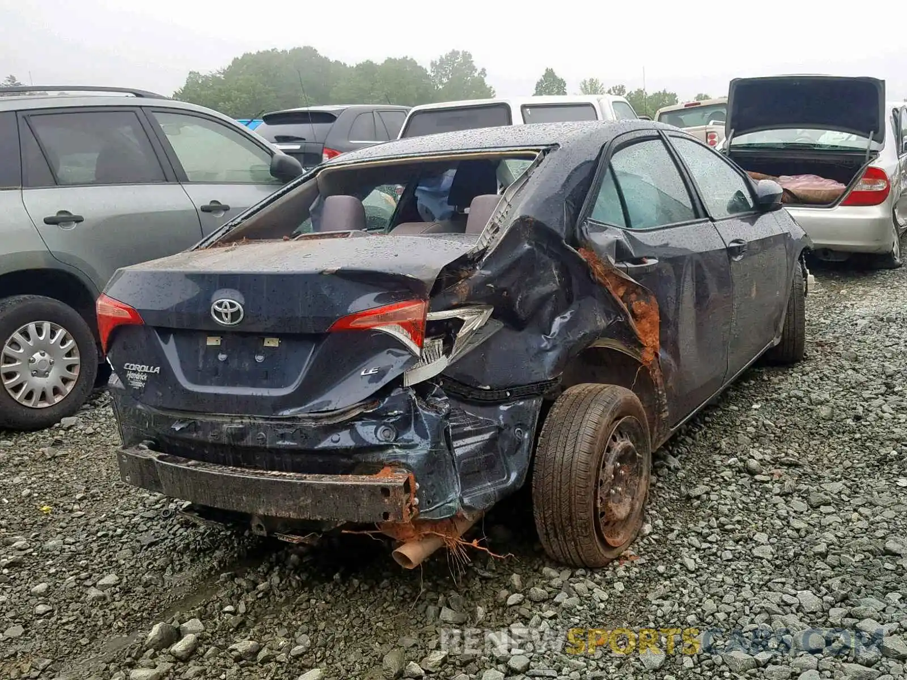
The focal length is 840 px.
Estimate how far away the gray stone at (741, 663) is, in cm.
238.5
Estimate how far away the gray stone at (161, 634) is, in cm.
265.2
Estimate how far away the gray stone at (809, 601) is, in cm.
263.7
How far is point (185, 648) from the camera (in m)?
2.59
